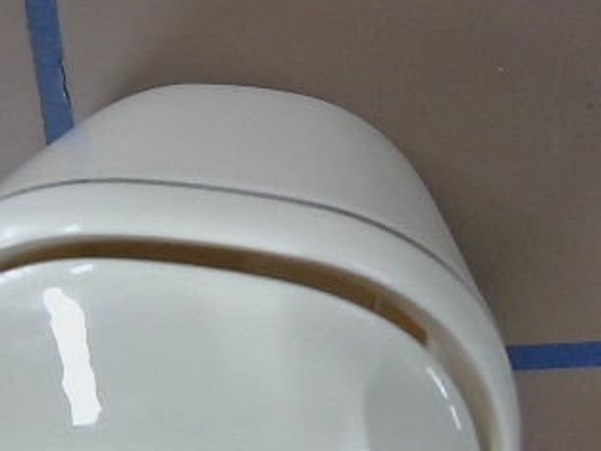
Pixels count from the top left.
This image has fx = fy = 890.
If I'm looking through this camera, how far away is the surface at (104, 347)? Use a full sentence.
The surface at (104, 347) appears at a camera distance of 6.4 inches.

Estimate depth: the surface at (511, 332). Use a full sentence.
In this image, the depth of the surface at (511, 332) is roughly 12.3 inches.

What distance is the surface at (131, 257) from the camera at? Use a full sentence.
Measured from the camera, the surface at (131, 257) is 6.2 inches away.

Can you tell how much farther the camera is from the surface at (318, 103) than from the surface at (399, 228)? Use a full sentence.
The distance from the camera to the surface at (318, 103) exceeds that to the surface at (399, 228) by 3.7 inches.

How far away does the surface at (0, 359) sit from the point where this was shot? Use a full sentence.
The depth of the surface at (0, 359) is 6.5 inches.

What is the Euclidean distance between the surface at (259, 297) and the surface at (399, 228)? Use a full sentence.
The surface at (399, 228) lies at a distance from the surface at (259, 297) of about 1.6 inches.

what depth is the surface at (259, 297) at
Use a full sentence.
Relative to the camera, the surface at (259, 297) sits at a depth of 6.2 inches.

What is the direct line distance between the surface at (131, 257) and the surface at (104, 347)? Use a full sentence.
In the real scene, the surface at (131, 257) and the surface at (104, 347) are separated by 0.7 inches, point to point.

